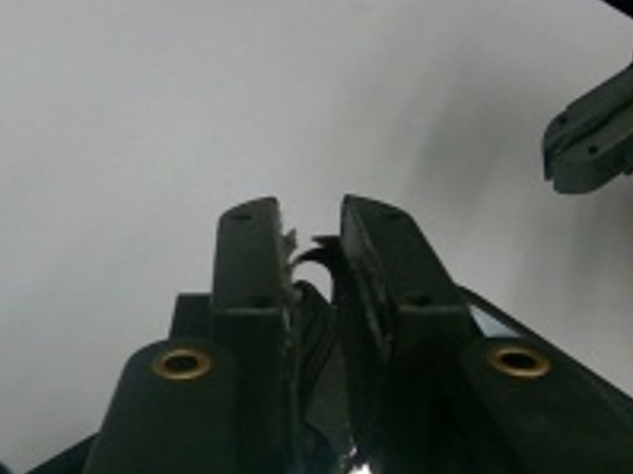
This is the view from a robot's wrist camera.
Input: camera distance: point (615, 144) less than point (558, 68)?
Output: Yes.
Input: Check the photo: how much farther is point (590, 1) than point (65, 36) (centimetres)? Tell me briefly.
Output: Approximately 20.4 cm.
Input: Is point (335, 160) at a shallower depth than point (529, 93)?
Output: Yes.
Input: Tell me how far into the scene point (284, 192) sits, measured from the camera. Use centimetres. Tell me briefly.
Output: Maybe 26.2 cm.
